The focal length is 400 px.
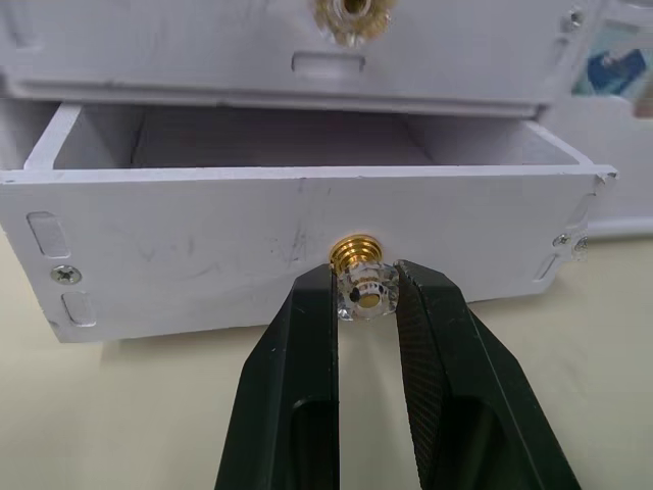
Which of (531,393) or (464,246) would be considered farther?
(464,246)

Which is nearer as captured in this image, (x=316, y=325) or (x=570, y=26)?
(x=316, y=325)

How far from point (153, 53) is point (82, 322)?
0.068 meters

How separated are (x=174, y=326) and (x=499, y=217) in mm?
91

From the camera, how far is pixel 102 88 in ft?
0.305

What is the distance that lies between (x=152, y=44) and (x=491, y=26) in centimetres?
8.8

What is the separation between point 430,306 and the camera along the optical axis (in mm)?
72

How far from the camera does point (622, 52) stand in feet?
0.484

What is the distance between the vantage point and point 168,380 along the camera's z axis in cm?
10.1

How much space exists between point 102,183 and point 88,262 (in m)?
0.021

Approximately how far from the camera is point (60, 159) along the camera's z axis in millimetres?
84

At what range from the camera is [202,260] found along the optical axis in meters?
0.095

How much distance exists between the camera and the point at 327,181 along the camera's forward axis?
8.8 cm

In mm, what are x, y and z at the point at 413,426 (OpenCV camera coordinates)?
(16, 33, 72)

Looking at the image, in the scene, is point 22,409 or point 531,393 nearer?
point 531,393

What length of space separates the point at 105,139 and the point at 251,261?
0.061m

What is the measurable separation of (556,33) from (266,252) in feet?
0.345

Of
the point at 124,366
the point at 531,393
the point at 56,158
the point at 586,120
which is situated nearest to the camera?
the point at 531,393

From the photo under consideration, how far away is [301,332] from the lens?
0.222 ft

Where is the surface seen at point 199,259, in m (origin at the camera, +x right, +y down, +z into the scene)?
(-0.030, 0.004, 0.095)

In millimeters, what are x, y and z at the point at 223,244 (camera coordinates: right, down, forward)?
(-24, 0, 92)

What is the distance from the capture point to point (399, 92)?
11.3 cm

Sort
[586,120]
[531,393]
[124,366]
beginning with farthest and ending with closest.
[586,120] → [124,366] → [531,393]
